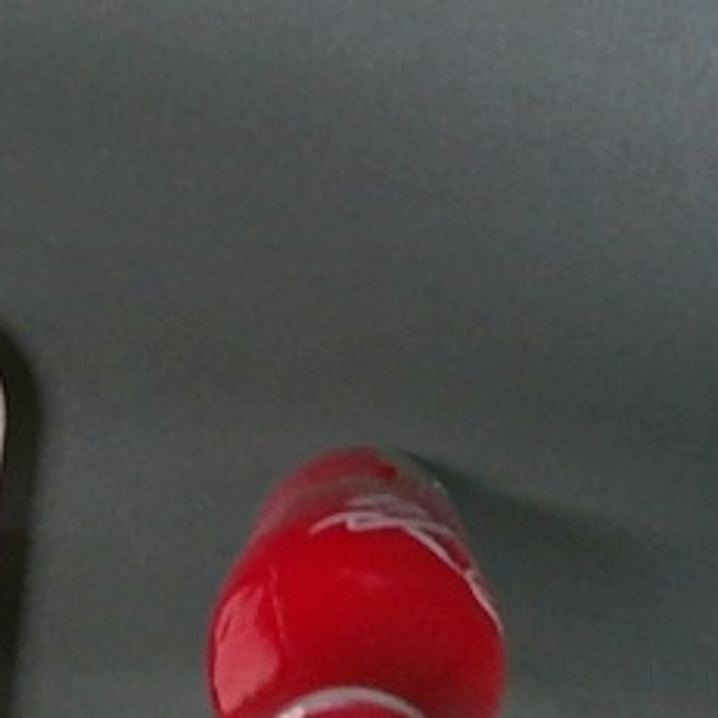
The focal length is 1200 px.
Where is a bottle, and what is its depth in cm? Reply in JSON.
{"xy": [355, 644], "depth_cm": 16.9}
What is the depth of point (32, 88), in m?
0.311
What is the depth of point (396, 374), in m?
0.311
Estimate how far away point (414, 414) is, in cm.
31.1
